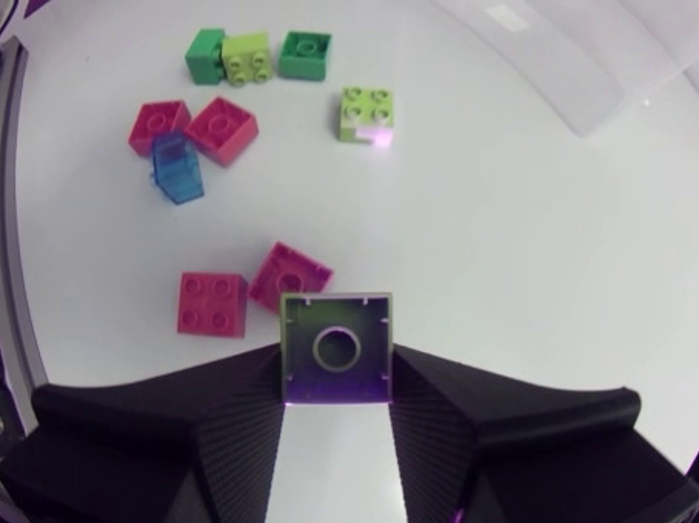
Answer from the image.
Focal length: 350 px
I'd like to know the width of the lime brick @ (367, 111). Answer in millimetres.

32 millimetres

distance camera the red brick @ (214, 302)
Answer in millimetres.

163 millimetres

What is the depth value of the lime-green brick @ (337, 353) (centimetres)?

9 centimetres

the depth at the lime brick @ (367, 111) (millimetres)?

193 millimetres

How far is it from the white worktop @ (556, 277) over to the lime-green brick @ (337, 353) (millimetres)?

171 millimetres

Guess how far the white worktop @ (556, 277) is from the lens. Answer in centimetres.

19 centimetres

